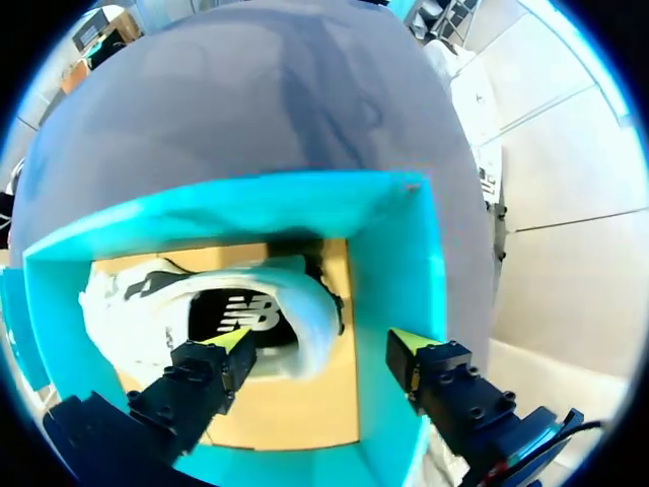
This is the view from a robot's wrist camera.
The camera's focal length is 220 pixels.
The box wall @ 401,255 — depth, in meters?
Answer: 0.110
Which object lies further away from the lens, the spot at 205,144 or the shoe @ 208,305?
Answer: spot at 205,144
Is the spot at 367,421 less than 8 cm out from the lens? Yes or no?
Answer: No
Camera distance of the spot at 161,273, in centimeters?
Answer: 14.5
